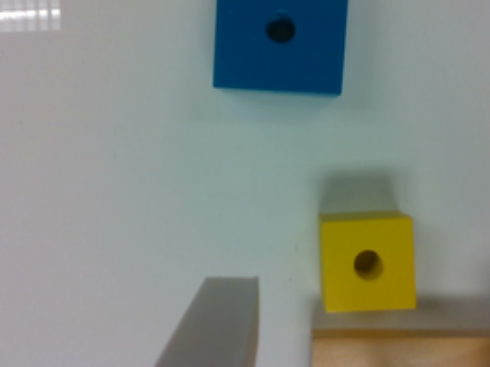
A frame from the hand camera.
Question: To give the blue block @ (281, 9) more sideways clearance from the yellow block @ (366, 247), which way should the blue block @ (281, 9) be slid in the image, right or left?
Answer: left

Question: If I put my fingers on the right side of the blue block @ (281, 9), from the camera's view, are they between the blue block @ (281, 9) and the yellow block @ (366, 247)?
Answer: yes

